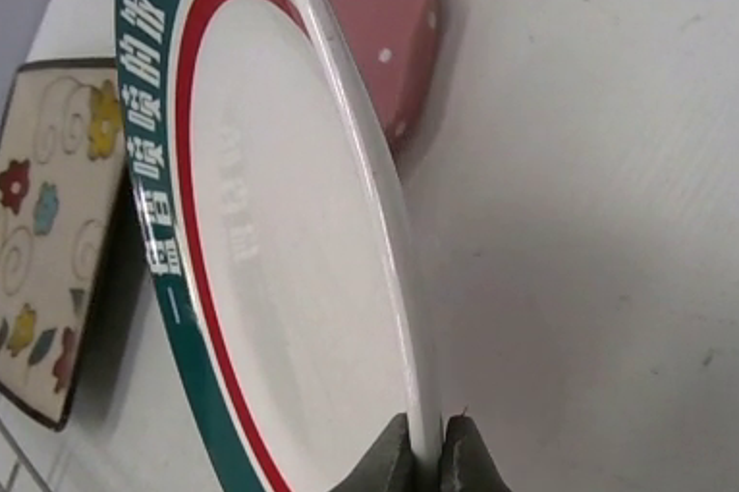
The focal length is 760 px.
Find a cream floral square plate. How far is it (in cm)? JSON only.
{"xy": [60, 159], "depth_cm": 48.5}
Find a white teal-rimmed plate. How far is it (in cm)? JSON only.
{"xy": [265, 186], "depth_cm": 20.9}
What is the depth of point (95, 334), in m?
0.46
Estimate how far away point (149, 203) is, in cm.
25.8
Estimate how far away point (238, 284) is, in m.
0.24
